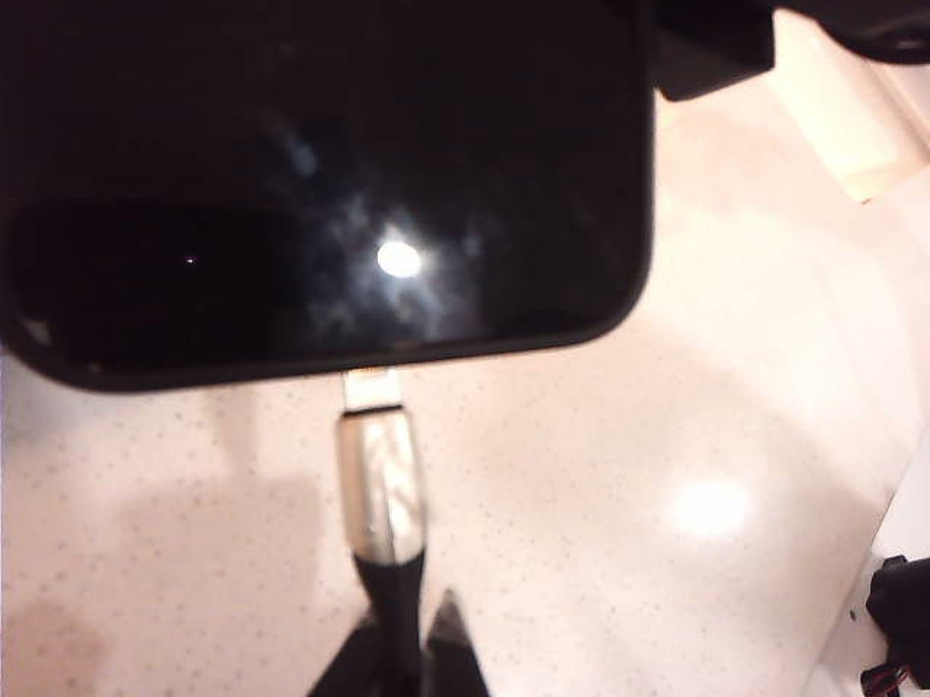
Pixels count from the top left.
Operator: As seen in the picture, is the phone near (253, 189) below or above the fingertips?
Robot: above
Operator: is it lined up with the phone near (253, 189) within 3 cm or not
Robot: no
